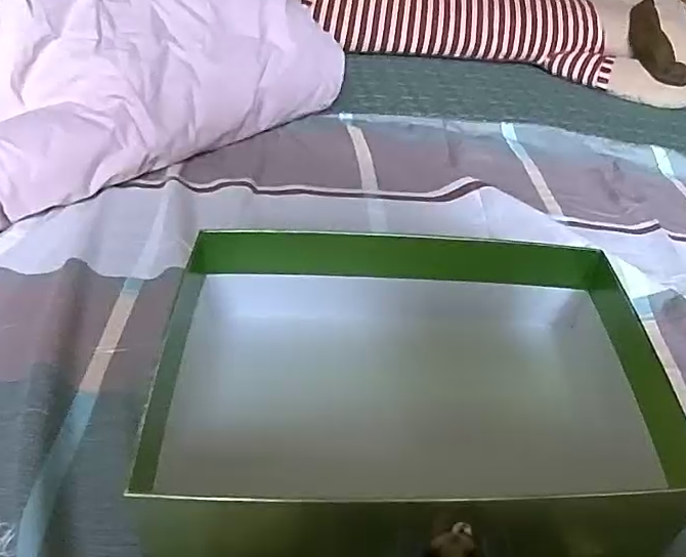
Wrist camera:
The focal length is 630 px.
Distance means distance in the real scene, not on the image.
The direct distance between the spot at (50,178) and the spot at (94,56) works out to 14 centimetres.
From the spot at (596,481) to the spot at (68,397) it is 33 centimetres.
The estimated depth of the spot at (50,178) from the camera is 53 centimetres.
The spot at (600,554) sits 28 centimetres from the camera.
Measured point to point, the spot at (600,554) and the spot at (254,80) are 56 centimetres apart.
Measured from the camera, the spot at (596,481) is 33 centimetres away.
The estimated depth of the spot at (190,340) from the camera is 38 centimetres.
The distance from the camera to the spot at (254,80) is 65 centimetres.
